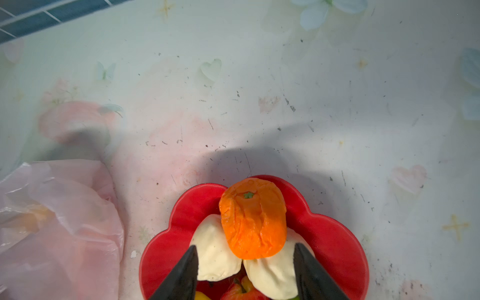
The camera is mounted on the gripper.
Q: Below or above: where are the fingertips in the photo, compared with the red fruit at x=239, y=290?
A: above
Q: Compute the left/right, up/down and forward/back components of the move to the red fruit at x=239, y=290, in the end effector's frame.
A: 0.4 cm left, then 12.8 cm down, then 4.7 cm forward
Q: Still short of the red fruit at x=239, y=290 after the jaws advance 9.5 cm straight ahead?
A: no
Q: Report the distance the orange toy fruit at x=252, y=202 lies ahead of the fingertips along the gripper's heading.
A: approx. 4.9 cm
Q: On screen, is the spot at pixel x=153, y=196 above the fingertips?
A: yes
